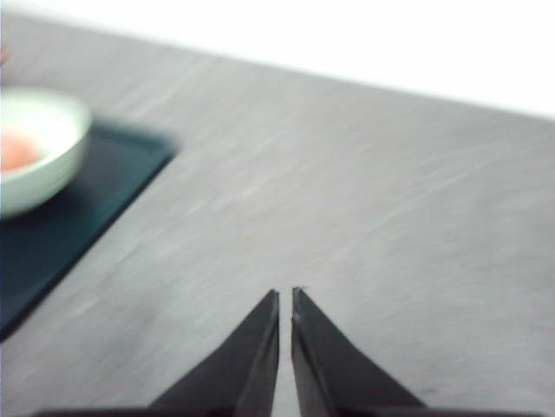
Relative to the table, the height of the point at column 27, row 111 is 5.8 centimeters.
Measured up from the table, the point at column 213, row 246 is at 0.0 centimeters.
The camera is 24.0 centimeters above the table.
